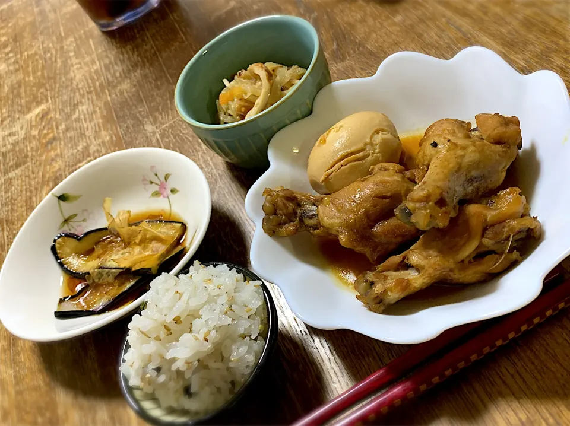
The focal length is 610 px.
Prompt: Could you tell me the width of the white rice in inches? Answer in a sentence.
Response: A grasp on the white rice requires a jaw opening of about 2.9 inches.

Prompt: So how long's the eggplant slice at x=119, y=248 in inches? Answer in a sentence.
Response: In real life, the eggplant slice at x=119, y=248 is about 3.4 inches long.

Prompt: How far should the jaws open to grab the teal ceramic bowl in inches? Answer in a sentence.
Response: The width across the teal ceramic bowl works out to 4.1 inches.

Prompt: Could you estimate how far the eggplant slice at x=119, y=248 is from the camera in inches? Answer in a sentence.
Response: Measured from the camera, the eggplant slice at x=119, y=248 is 16.0 inches away.

Prompt: the depth at the teal ceramic bowl in inches? Answer in a sentence.
Response: The camera depth at the teal ceramic bowl is 16.2 inches.

Prompt: How far from the camera would you say the white rice is in inches? Answer in a sentence.
Response: The estimated depth of the white rice from the camera is 11.9 inches.

